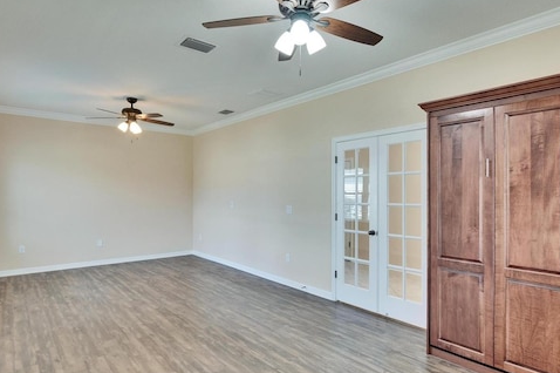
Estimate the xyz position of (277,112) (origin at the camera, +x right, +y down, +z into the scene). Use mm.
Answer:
(-45, -1156, 5527)

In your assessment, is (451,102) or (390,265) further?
(390,265)

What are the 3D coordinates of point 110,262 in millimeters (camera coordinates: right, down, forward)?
(-3258, 1466, 6641)

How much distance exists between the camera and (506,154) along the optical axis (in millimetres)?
2563

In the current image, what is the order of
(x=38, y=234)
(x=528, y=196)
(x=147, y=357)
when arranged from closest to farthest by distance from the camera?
(x=528, y=196)
(x=147, y=357)
(x=38, y=234)

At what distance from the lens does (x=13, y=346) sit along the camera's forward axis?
3.11m

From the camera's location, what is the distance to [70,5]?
2659mm

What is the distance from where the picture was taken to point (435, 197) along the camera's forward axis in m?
2.94

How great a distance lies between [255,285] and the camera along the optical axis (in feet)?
17.1

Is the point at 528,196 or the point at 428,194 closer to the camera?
the point at 528,196

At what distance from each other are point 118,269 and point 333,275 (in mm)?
3986

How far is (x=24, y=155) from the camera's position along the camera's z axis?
5.87m

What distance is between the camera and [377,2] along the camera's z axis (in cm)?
264

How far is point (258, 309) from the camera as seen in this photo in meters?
4.16

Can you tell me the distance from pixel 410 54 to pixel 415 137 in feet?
2.72

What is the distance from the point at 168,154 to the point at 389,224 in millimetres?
5199

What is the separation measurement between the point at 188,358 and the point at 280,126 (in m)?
3.59

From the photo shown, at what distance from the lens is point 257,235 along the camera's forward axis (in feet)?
19.4

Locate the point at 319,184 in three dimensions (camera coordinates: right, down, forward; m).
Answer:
(0.54, -0.02, 4.77)

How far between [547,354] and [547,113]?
164cm

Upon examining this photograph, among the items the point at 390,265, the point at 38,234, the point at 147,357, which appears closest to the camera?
the point at 147,357

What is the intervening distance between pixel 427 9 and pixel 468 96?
0.73m

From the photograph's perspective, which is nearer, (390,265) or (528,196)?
(528,196)
